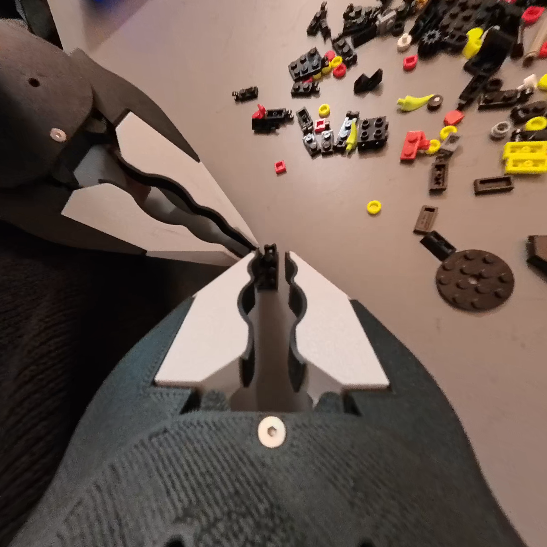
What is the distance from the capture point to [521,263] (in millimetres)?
116

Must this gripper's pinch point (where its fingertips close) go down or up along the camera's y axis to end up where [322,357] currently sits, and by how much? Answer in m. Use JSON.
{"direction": "down", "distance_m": 0.040}

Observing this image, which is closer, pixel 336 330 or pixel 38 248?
pixel 336 330

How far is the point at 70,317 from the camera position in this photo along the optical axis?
0.439ft

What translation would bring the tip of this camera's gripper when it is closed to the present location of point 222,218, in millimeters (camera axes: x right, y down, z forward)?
(-32, -20, -11)

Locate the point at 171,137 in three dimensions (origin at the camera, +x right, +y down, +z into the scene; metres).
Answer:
(-0.058, -0.077, 0.130)

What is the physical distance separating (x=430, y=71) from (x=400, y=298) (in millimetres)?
148

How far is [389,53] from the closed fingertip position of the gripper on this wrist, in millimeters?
160

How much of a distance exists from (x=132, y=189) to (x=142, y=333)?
0.336 feet

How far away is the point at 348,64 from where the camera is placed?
0.548 feet

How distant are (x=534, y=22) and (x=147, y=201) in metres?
0.292

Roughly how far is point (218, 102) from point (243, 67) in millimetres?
37

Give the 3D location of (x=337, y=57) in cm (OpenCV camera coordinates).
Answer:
(4.7, -15.9, 16.9)

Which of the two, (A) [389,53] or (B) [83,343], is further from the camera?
(A) [389,53]

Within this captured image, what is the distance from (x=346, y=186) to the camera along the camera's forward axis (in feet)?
0.506

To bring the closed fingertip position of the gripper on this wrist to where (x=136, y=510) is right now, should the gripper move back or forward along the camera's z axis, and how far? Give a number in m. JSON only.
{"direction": "back", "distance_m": 0.113}

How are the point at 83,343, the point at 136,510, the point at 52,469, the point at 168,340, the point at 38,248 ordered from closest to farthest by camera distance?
1. the point at 136,510
2. the point at 168,340
3. the point at 52,469
4. the point at 83,343
5. the point at 38,248

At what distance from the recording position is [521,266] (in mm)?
116

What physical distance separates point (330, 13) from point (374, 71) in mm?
72

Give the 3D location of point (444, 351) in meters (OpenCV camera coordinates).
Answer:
(0.090, 0.041, 0.121)

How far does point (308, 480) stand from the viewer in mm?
43

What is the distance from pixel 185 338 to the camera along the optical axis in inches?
3.00

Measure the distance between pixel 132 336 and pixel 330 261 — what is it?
141 millimetres

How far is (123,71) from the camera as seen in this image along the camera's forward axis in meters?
0.268

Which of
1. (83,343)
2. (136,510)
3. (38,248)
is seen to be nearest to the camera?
(136,510)

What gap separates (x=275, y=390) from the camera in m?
0.147
